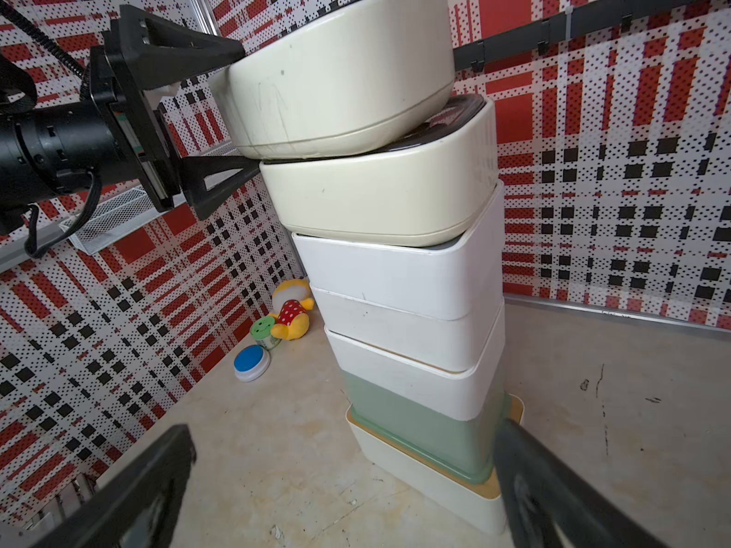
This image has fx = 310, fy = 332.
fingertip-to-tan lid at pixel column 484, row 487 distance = 13 inches
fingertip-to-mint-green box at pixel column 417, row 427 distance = 12 inches
